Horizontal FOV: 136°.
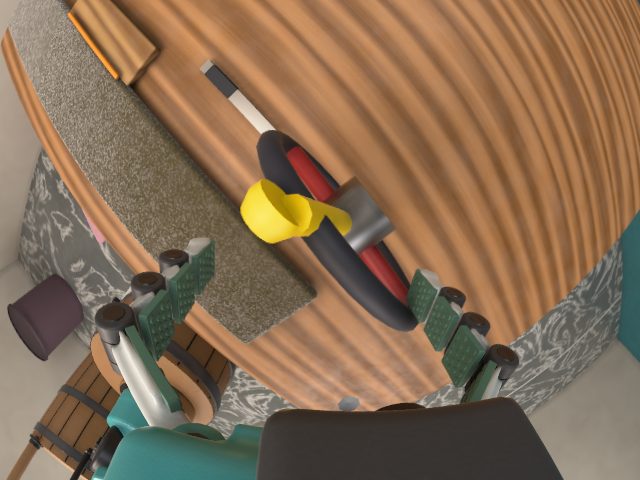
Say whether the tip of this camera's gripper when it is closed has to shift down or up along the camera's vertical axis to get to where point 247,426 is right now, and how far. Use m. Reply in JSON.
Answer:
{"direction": "down", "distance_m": 0.016}

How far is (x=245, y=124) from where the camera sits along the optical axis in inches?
12.55

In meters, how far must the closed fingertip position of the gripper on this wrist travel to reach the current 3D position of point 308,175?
0.092

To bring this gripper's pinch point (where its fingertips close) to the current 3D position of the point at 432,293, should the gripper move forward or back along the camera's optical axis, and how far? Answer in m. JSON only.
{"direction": "back", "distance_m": 0.019}

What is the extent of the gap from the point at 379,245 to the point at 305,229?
0.177m

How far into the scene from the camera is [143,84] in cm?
29.3

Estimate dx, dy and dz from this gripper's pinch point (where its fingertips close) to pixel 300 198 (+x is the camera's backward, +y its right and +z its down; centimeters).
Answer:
(4.0, -0.6, -3.5)

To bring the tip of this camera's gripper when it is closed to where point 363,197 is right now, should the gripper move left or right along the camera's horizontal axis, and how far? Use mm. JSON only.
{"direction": "right", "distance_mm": 31}

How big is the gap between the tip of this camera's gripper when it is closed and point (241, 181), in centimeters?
24.4

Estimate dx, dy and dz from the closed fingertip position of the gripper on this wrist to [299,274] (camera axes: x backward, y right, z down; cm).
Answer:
(-23.0, -2.7, 3.0)

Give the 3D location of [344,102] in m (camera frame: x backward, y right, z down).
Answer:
(-0.305, 0.030, -0.171)

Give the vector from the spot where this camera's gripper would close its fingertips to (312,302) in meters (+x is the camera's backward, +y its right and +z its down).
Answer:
(-0.266, -0.009, 0.079)

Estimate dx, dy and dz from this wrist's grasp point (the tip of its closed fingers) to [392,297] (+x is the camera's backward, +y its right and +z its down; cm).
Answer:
(1.7, 3.9, 1.1)

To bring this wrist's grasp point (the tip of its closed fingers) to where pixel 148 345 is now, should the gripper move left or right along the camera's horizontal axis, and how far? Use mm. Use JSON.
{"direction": "left", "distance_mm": 58}

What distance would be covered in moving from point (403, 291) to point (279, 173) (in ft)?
0.404

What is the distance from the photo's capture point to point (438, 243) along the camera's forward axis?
0.370 metres

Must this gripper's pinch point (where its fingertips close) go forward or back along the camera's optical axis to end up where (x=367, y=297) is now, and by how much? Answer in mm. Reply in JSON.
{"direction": "back", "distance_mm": 25}

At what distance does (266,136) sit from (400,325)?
0.135m

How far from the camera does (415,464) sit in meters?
0.016

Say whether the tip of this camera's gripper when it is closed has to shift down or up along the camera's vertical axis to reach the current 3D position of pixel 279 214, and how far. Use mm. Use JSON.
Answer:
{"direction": "up", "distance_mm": 28}
